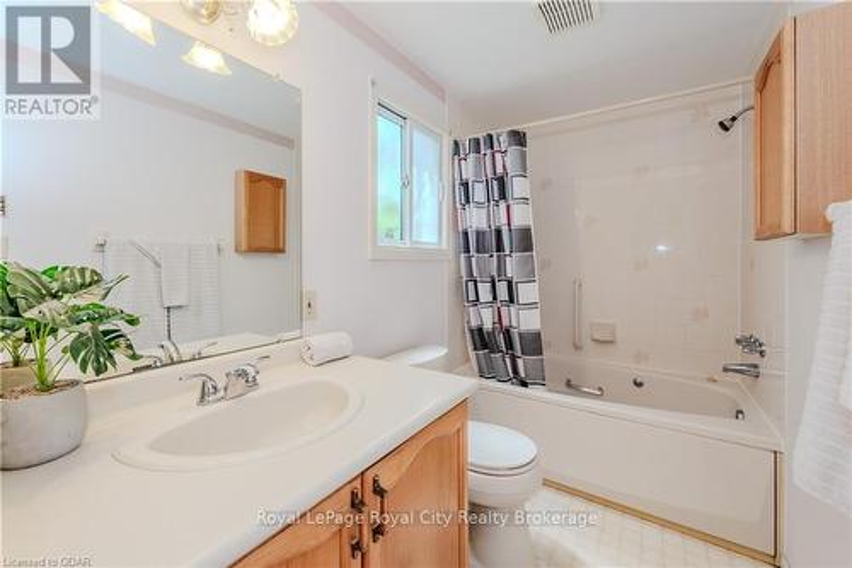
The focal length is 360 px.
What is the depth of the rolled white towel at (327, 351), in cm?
127.2
